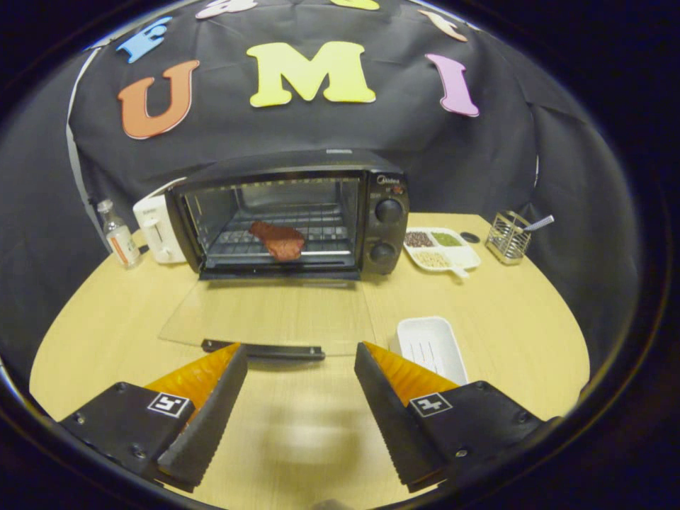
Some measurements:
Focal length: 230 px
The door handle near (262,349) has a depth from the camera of 8.3 inches.
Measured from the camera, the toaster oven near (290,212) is 19.5 inches away.
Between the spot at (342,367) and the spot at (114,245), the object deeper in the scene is the spot at (114,245).
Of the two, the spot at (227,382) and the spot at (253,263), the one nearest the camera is the spot at (227,382).
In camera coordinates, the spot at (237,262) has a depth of 13.6 inches.
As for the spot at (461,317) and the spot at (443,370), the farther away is the spot at (461,317).
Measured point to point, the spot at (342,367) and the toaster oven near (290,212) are 15.2 inches apart.
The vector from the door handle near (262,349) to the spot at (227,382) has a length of 5.1 inches.
